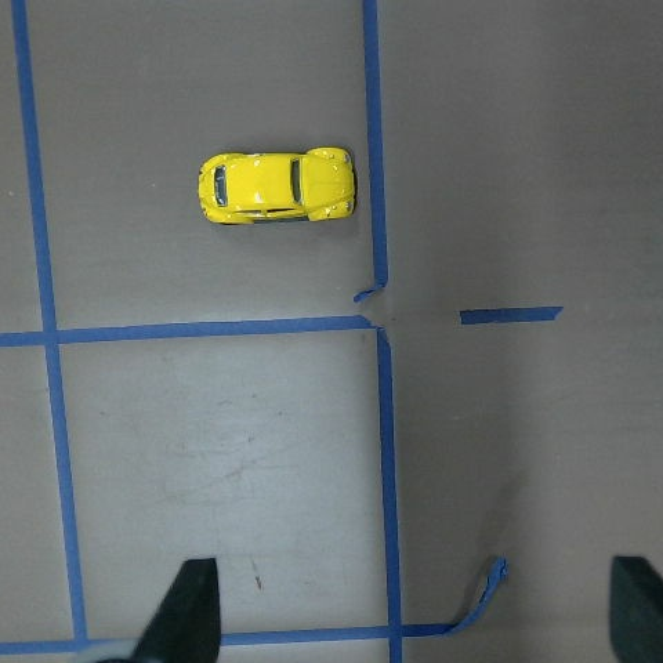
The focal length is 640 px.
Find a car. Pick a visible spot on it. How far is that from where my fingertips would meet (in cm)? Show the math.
Where the fingertips would meet: pixel (417, 563), depth ≈ 16.0 cm
Car: pixel (311, 185), depth ≈ 42.8 cm
Ahead = object depth - fingertip depth = 42.8 - 16.0 = 26.8 cm
Right of the fingertips ≈ -5.1 cm
Down from the fingertips ≈ -15.6 cm
Distance = √(ahead² + right² + down²) = √(26.8² + (-5.1)² + (-15.6)²) = 31.4 cm
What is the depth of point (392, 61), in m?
0.448
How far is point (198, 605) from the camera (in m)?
0.127
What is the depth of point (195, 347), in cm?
46.9
